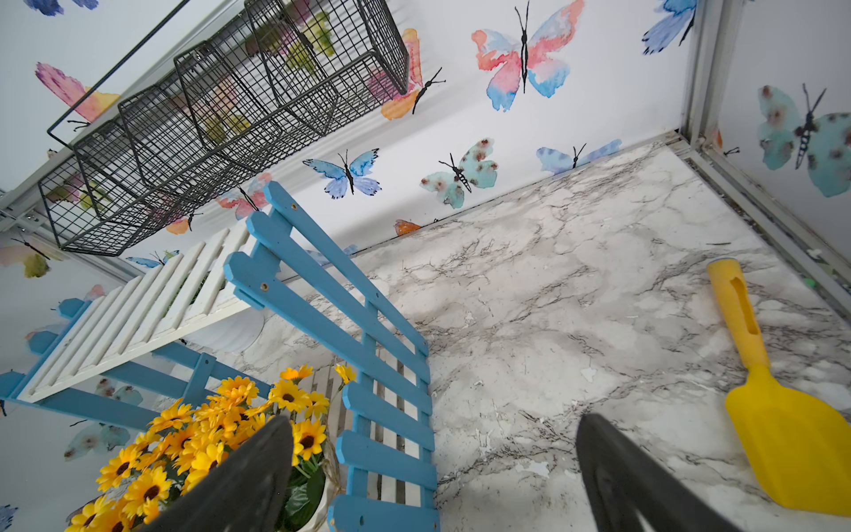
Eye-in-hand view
1. How big is the sideways gap from the hand to the yellow scoop at column 760, row 411, and which way?
right: 27.6 centimeters
2. From the fingertips, how far forward (along the gripper axis) is the yellow scoop at column 760, row 411?
11.0 centimeters
